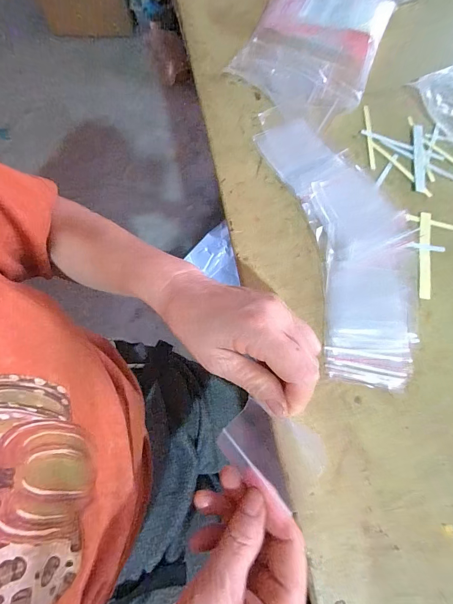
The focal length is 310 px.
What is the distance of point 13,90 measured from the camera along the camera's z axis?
1.355 metres

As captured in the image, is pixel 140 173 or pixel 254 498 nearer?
pixel 254 498

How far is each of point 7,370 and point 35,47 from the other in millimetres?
1736

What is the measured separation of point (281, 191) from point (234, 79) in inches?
7.11

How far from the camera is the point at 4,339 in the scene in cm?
20.9

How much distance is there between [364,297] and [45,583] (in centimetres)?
33.7

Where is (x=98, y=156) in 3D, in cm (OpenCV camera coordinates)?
(-55.3, -63.0, 134.5)

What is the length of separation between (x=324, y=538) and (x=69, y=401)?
0.226 metres

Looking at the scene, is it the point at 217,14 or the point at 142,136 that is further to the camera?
the point at 142,136

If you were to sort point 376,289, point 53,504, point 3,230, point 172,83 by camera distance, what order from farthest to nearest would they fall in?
point 172,83
point 376,289
point 3,230
point 53,504

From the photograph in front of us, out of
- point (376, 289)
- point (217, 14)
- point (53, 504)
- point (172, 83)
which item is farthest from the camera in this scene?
point (172, 83)

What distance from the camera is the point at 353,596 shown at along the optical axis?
234 millimetres

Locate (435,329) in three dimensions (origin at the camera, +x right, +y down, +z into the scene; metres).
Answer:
(0.203, 0.027, 0.303)

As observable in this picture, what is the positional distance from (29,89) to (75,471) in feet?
5.635

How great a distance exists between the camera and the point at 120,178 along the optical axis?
1.332 m

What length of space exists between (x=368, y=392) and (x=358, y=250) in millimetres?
141

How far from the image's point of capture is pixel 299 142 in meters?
0.371

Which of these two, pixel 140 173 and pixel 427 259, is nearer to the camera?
pixel 427 259

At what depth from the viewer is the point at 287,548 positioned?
0.593ft

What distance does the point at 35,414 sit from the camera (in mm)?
217

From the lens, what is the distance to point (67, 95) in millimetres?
1390

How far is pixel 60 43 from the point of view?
1390mm

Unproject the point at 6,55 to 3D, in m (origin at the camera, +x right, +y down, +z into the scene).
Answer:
(-0.934, -1.047, 1.324)
